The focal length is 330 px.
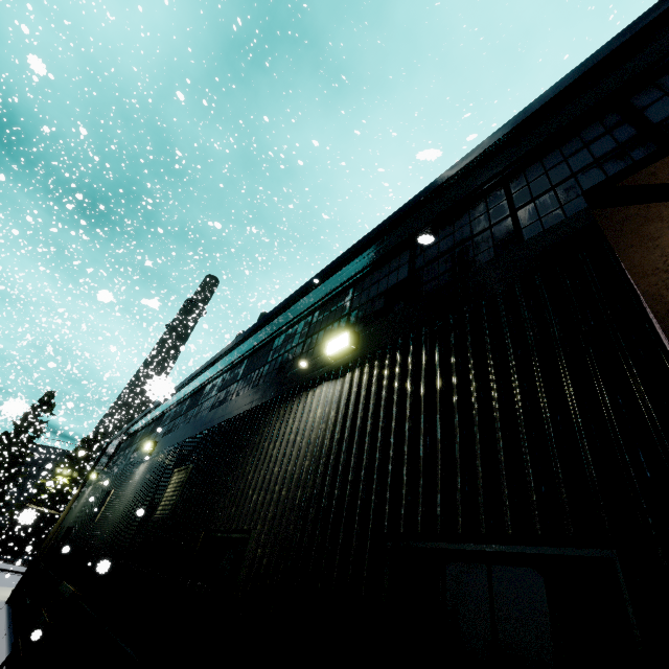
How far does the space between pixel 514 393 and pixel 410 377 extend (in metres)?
1.07

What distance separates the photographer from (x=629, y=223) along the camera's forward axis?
89.0 inches

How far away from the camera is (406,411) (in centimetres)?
312

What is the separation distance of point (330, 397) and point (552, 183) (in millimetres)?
3413

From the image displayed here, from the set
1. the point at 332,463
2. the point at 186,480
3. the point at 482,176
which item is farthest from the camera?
the point at 186,480

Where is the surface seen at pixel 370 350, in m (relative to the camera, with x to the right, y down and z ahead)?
(0.45, 0.20, 4.13)

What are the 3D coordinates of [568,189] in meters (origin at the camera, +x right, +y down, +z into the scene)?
(2.30, -1.42, 3.29)

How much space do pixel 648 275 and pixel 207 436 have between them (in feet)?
24.0

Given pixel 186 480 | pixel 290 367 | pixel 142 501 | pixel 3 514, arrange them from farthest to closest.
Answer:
pixel 3 514 → pixel 142 501 → pixel 186 480 → pixel 290 367

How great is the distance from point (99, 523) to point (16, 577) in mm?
28001

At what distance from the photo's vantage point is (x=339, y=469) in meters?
3.38

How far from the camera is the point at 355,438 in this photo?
345cm

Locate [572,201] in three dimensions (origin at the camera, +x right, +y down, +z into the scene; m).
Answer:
(2.25, -1.26, 3.17)

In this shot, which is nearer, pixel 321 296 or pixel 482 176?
pixel 482 176

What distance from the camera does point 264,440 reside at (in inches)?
196

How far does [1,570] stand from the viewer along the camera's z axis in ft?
90.8

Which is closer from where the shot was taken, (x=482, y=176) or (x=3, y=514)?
(x=482, y=176)

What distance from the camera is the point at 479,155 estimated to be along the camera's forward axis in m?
4.51

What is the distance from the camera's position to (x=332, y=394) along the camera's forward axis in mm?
4234

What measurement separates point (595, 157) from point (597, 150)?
10cm

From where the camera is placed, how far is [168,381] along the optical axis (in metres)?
2.20

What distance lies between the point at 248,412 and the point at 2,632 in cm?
1377
